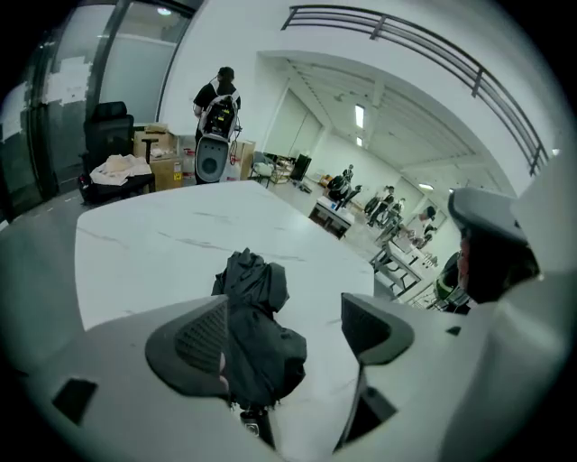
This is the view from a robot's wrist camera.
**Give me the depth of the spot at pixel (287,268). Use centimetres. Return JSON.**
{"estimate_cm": 31.7}

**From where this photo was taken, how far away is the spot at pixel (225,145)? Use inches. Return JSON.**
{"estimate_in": 45.5}

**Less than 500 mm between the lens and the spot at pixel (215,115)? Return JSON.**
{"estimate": false}

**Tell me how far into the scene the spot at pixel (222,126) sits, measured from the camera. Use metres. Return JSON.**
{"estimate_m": 1.042}

